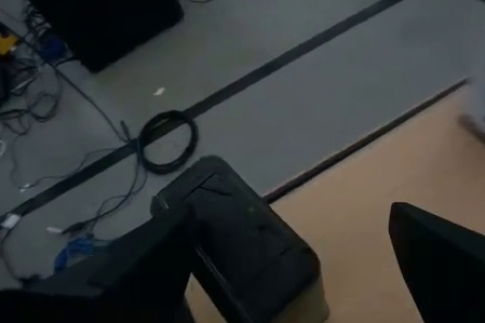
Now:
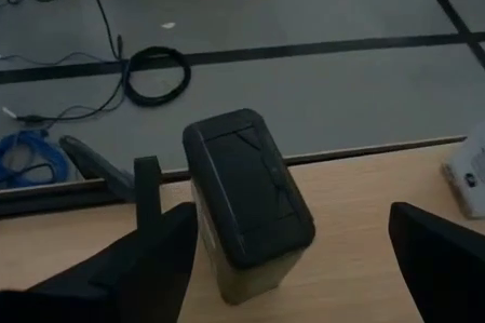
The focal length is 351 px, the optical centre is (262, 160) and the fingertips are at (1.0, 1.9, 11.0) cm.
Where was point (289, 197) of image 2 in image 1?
[275, 233]
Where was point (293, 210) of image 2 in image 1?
[285, 245]
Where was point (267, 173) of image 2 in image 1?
[245, 217]
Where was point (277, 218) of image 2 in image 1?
[268, 265]
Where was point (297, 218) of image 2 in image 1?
[292, 254]
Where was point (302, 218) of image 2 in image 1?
[297, 252]
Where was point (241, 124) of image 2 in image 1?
[203, 177]
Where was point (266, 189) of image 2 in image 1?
[248, 235]
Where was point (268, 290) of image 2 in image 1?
out of view
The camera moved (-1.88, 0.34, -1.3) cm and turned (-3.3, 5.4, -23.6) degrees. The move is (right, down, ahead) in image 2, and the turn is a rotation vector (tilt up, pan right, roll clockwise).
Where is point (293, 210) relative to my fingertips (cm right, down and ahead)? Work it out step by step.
In image 1: (285, 245)
Lens distortion: small
With the camera's turn undone = (285, 245) rotated by (3.3, -5.4, 23.6) degrees = (221, 220)
Disparity in x = 221 - 293 = -72 px
Pixels from centre = 221 - 262 = -41 px
Depth = (focal length * move right - pixels from centre * move ahead) / disparity = (351 * (-1.88) - (-41) * (-1.3)) / (-72) = (-659.88 - 53.3) / (-72) = -713.18 / (-72) = 9.9 cm
Right of the camera = (x - centre x) * depth / focal length = (293 - 262) * 9.9 / 351 = 0.9 cm
Down from the camera = (y - centre y) * depth / focal length = (210 - 160) * 9.9 / 351 = 1.4 cm
Offset = (right, down, depth) - fingertips = (0.9, 1.4, 9.9) - (1.0, 1.9, 11.0) = (-0.1, -0.5, -1.1) cm
Between the fingers? yes
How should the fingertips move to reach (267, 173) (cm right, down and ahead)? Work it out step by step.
In image 1: (245, 217)
Lens distortion: small
With the camera's turn undone = (245, 217) rotated by (3.3, -5.4, 23.6) degrees = (195, 179)
Disparity in x = 195 - 267 = -72 px
Pixels from centre = 195 - 262 = -67 px
Depth = (focal length * move right - pixels from centre * move ahead) / disparity = (351 * (-1.88) - (-67) * (-1.3)) / (-72) = (-659.88 - 87.1) / (-72) = -746.98 / (-72) = 10.4 cm
Right of the camera = (x - centre x) * depth / focal length = (267 - 262) * 10.4 / 351 = 0.1 cm
Down from the camera = (y - centre y) * depth / focal length = (173 - 160) * 10.4 / 351 = 0.4 cm
Offset = (right, down, depth) - fingertips = (0.1, 0.4, 10.4) - (1.0, 1.9, 11.0) = (-0.9, -1.5, -0.6) cm
Between the fingers? maybe
